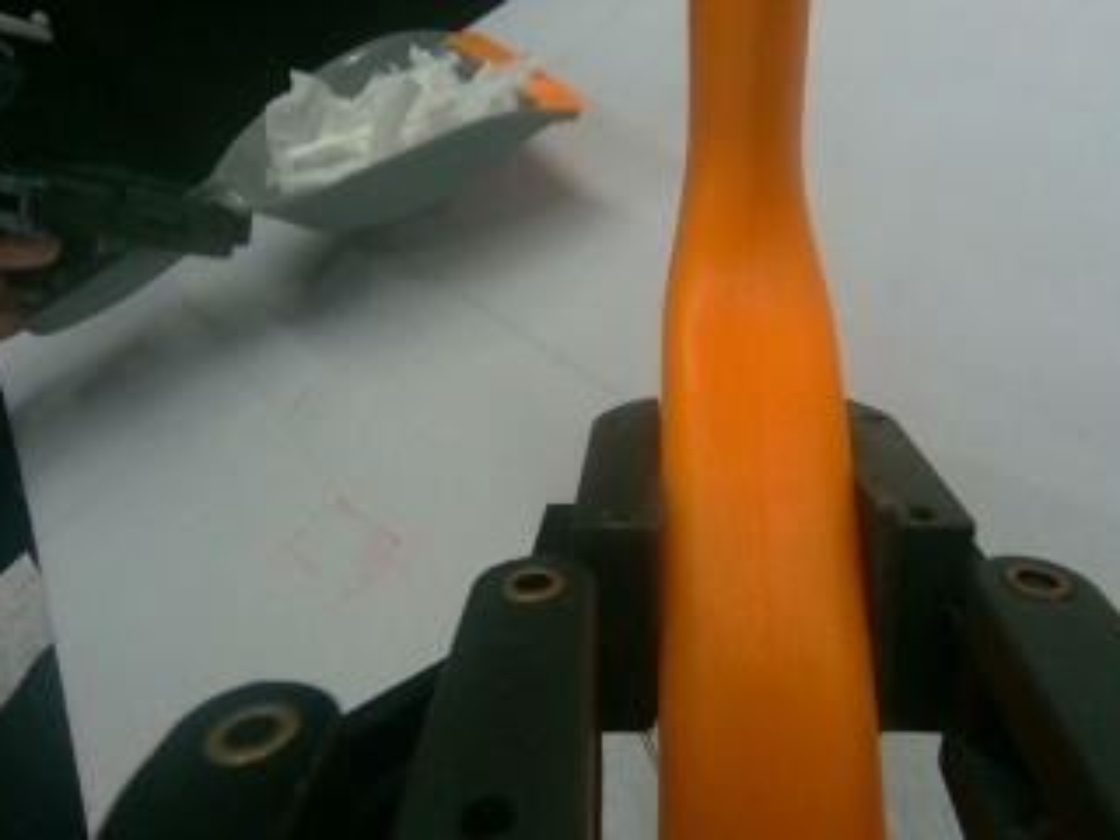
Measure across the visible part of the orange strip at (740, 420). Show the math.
Real size ≈ 2.1 cm
Edge pixels: (666, 420), (845, 420)
Size in pixels = 845 - 666 = 179 px
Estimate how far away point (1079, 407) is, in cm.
20.7
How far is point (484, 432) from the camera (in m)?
0.273
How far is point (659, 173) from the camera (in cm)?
35.1
